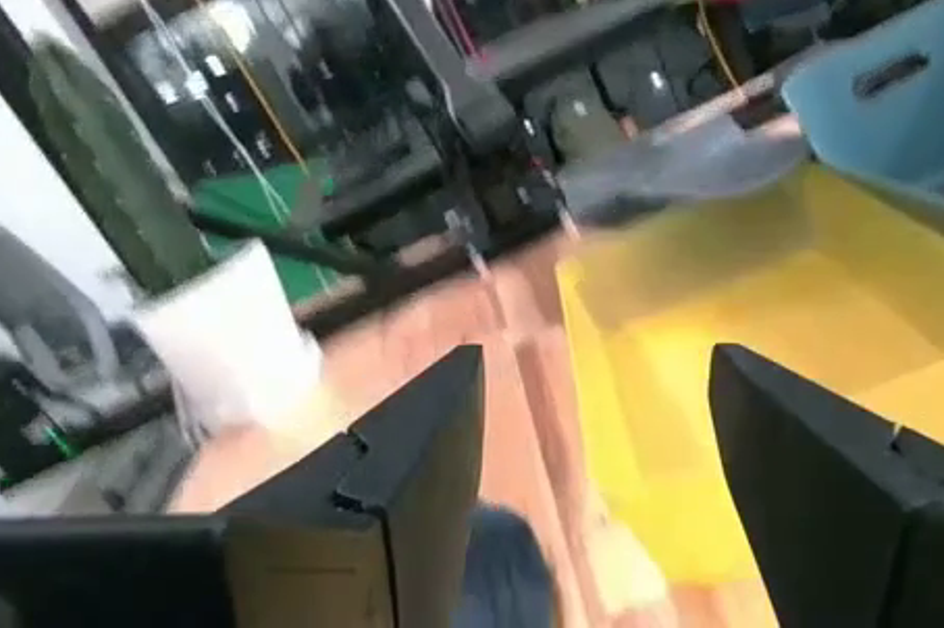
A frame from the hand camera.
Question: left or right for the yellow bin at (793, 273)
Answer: Right.

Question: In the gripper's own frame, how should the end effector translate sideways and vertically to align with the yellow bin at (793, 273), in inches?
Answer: Right: 6.4 in, down: 4.8 in.

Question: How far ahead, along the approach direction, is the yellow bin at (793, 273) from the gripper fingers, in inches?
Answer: 13.3 in.

